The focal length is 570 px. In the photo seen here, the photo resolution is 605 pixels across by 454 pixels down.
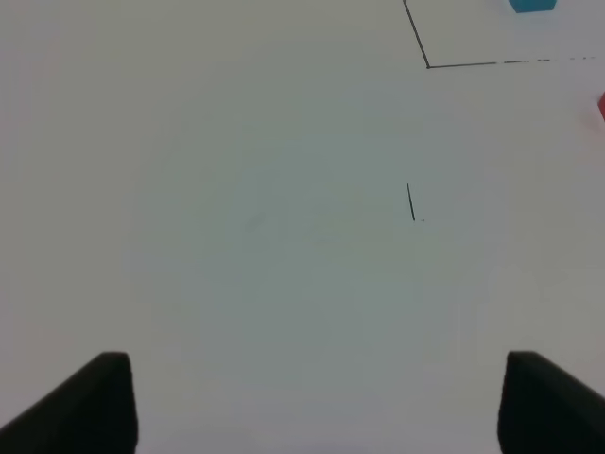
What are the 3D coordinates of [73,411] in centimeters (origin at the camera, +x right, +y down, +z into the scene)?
(-4.0, 3.1, 9.8)

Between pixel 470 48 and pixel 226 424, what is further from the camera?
pixel 470 48

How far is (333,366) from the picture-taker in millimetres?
357

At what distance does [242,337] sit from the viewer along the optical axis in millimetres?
368

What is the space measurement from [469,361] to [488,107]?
0.249 metres

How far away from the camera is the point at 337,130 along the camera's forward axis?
48.7 cm

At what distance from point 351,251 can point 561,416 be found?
0.311 metres

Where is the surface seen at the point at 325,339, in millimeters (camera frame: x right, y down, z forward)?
(11, 70, 368)

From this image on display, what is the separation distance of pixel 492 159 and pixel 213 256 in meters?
0.240

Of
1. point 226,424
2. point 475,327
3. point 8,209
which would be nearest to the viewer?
point 226,424

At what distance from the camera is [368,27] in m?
0.578

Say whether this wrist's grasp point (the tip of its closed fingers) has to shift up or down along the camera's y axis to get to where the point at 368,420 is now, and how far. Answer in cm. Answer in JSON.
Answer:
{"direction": "down", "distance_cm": 8.1}

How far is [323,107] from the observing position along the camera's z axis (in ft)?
1.657

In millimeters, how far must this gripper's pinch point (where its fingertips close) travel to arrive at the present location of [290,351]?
243

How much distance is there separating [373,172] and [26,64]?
1.095 ft

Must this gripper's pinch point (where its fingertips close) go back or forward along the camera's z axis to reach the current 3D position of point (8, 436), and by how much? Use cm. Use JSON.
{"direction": "back", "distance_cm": 3.3}

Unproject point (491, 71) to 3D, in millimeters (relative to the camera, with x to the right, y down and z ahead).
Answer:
(172, -149, 542)

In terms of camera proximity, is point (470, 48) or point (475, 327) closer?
point (475, 327)

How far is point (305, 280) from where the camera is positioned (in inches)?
15.55

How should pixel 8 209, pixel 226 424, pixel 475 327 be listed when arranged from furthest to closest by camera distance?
pixel 8 209 > pixel 475 327 > pixel 226 424

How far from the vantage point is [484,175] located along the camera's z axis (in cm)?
46.0

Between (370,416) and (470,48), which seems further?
(470,48)

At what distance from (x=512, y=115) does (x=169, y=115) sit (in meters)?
0.297

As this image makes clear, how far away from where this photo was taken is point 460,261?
1.339ft

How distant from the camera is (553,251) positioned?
1.366ft

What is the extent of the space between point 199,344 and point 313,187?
153 millimetres

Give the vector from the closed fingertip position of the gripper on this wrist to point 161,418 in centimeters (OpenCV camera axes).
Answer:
(-8.8, 7.9, 21.1)
